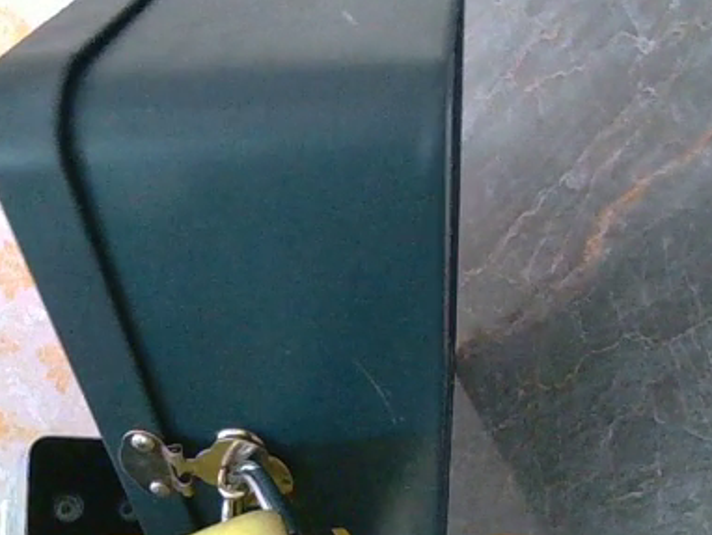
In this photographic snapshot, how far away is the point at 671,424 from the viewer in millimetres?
201

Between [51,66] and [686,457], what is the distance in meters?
0.178

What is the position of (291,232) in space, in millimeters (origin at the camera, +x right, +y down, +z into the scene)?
(-10, -5, 115)

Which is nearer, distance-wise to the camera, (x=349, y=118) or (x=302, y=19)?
(x=349, y=118)

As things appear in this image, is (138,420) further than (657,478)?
No

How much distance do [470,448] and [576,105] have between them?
13.1 cm

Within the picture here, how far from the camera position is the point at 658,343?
212mm

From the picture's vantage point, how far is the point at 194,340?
13.2 cm

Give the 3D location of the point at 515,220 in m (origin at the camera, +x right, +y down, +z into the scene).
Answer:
(0.061, -0.018, 0.284)

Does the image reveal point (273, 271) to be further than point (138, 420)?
No

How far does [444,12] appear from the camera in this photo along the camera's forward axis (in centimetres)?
12.5

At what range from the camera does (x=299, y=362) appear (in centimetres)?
13.7

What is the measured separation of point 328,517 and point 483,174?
18.6cm

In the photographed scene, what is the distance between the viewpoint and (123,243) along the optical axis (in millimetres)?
116

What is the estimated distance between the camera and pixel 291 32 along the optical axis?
0.120m

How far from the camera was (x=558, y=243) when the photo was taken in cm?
26.0

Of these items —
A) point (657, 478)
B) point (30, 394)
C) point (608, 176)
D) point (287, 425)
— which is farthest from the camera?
point (30, 394)

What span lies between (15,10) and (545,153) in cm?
59.1

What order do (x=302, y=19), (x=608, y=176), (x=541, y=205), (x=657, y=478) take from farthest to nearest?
(x=541, y=205) → (x=608, y=176) → (x=657, y=478) → (x=302, y=19)

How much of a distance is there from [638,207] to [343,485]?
135mm

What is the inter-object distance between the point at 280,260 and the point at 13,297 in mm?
593

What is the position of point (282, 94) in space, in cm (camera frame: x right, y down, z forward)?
(-1.1, -2.5, 10.6)

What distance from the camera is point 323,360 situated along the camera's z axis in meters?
0.136
